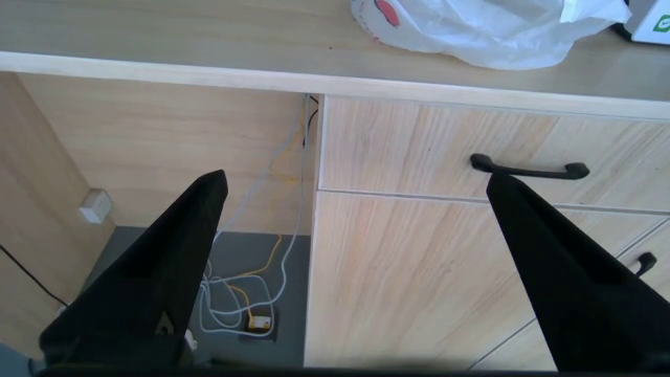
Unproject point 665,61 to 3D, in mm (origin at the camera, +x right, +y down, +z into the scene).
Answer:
(358, -146, 364)

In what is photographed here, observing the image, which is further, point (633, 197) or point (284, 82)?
point (633, 197)

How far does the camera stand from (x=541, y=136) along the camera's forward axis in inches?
13.98

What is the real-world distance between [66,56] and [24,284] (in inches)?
35.05

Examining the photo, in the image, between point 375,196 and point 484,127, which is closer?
point 484,127

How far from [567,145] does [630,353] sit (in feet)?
1.180

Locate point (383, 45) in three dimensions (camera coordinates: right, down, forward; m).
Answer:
(0.052, -0.162, 0.366)

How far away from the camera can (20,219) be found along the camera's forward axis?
2.791 ft

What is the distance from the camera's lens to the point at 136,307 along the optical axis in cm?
7.1

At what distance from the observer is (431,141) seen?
373mm

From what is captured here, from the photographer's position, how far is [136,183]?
111.4 centimetres

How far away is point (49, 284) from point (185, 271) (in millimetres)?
1217

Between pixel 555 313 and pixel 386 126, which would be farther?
pixel 386 126

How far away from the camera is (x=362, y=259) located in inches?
21.50

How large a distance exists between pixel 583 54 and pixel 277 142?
768mm

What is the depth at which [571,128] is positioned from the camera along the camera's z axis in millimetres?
346

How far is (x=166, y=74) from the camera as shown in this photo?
329mm

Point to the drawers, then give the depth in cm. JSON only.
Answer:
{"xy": [419, 147], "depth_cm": 38.0}
